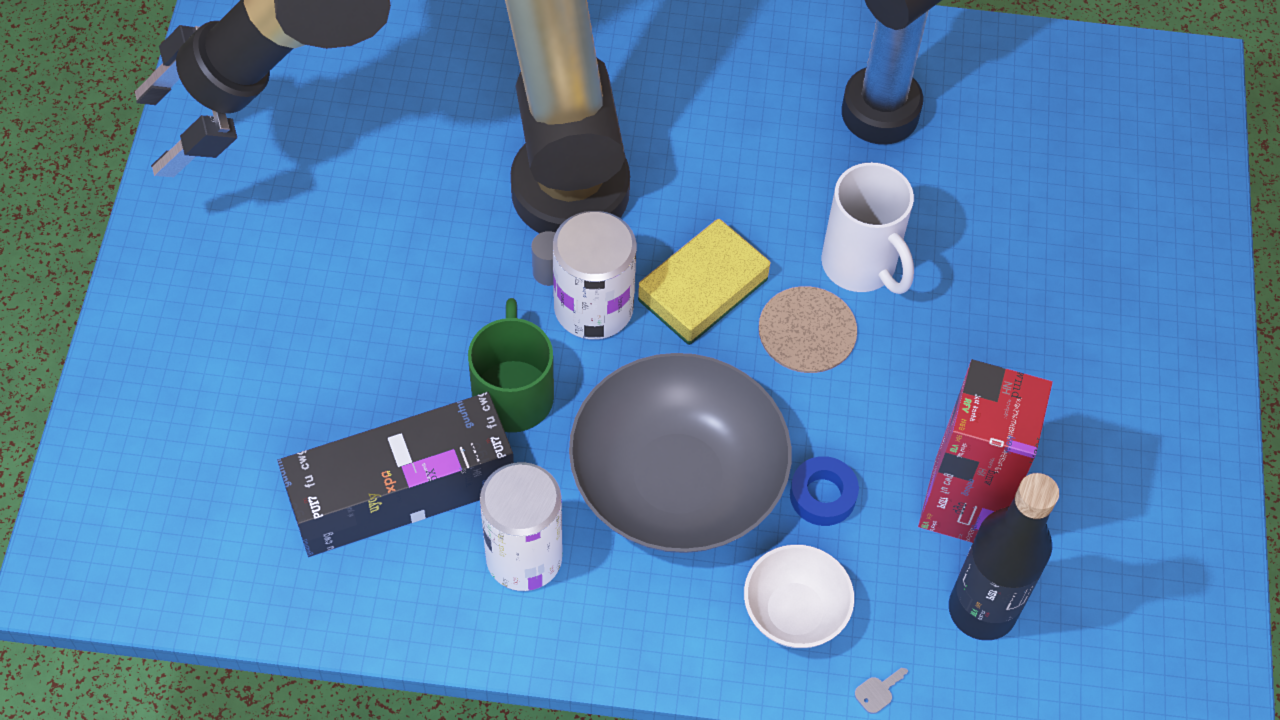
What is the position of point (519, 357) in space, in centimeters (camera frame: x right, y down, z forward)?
(-11.0, -0.2, 174.7)

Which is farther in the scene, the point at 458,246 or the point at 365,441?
the point at 458,246

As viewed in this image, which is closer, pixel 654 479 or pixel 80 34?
pixel 654 479

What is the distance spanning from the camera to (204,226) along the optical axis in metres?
1.822

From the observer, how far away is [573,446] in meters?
1.662

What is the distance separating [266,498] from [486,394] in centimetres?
21.6

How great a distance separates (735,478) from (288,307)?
44.6 cm

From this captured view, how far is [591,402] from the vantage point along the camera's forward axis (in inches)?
66.49

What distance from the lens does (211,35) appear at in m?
1.552

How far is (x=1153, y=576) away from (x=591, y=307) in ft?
1.792

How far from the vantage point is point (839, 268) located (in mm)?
1786

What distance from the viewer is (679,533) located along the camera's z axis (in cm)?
166.6

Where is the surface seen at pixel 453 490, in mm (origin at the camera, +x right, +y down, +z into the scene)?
(-160, 112, 1651)

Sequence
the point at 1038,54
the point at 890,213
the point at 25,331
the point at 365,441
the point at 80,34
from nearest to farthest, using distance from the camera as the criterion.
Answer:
the point at 365,441 < the point at 890,213 < the point at 1038,54 < the point at 25,331 < the point at 80,34

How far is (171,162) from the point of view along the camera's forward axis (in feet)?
5.357

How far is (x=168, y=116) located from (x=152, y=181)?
78 millimetres

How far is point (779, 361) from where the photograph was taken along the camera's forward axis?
1.762 metres
